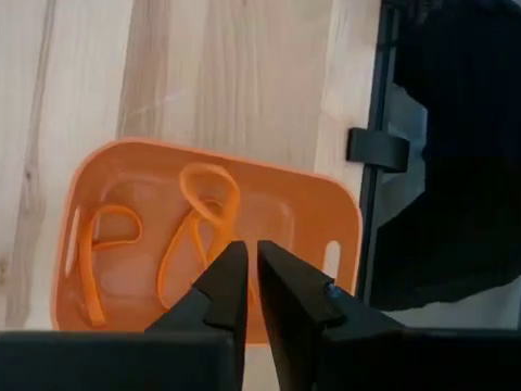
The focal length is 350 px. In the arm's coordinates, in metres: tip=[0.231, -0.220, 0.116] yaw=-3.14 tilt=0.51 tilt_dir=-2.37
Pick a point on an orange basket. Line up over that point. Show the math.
Orange basket: pixel (142, 266)
Spot straight below the gripper: (163, 229)
Offset right in the picture ≈ -0.013 m
Offset up in the picture ≈ -0.023 m
Picture right, in the arm's axes = (cos(yaw), sin(yaw)) = (cos(-3.14), sin(-3.14)) = (-1.000, -0.002)
Picture up, in the arm's axes = (-sin(yaw), cos(yaw)) = (0.002, -1.000)
Move = offset right * picture right + offset up * picture up = -0.013 * (-1.000, -0.002) + (-0.023) * (0.002, -1.000) = (0.013, 0.023) m
Goal = tip + move = (0.231, -0.220) + (0.013, 0.023) = (0.244, -0.197) m
Distance to move = sqrt(0.013^2 + 0.023^2) = 0.026 m
Lined up before the move (within 0.02 m)? 0.026 >= 0.02, so no
